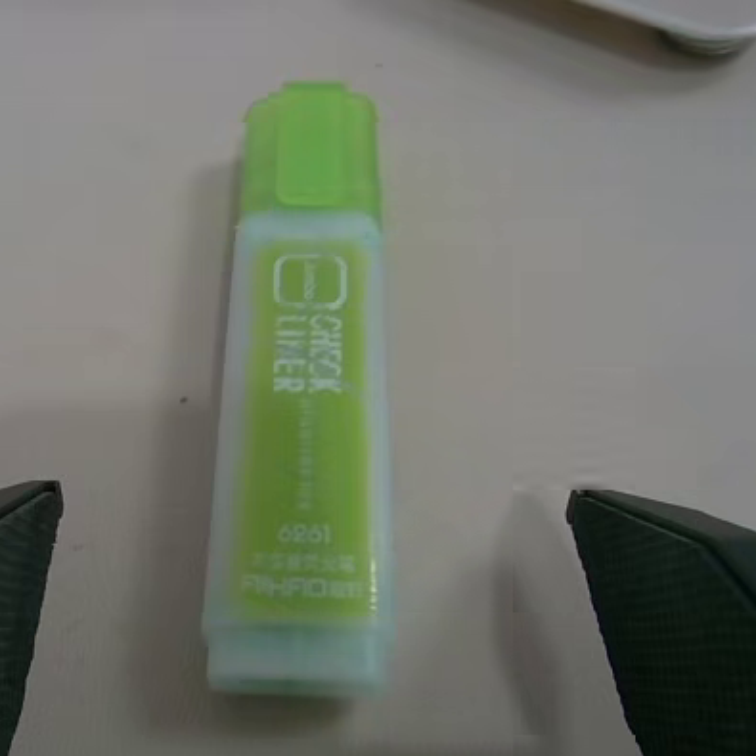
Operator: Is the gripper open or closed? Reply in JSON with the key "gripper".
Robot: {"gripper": "open"}
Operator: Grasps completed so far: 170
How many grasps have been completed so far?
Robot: 170 grasps
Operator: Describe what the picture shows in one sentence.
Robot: A green highlighter with a translucent cap lies on a pale surface between the two dark fingers of a gripper, with the edge of a white object in the top right corner.
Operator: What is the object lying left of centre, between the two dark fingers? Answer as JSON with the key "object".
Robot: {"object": "highlighter"}
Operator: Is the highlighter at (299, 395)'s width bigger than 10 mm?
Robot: Yes.
